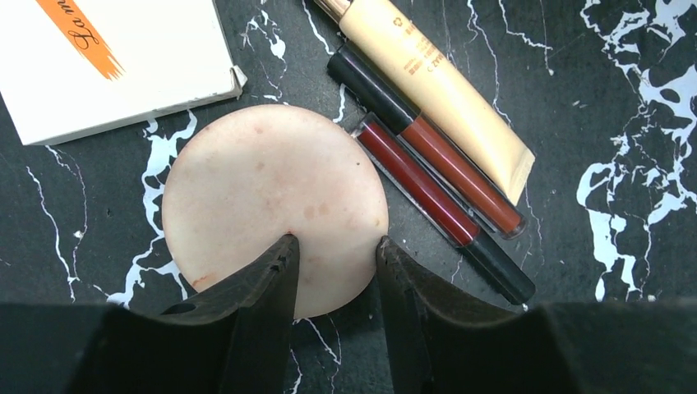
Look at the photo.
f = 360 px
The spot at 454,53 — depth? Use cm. about 14.4 cm
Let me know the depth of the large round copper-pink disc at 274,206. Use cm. about 13.9 cm
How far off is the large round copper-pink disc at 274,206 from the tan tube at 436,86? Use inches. about 3.0 in
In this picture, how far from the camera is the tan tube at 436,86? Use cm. about 13.2 cm
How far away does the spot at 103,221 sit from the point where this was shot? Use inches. about 5.7 in
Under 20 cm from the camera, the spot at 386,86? yes
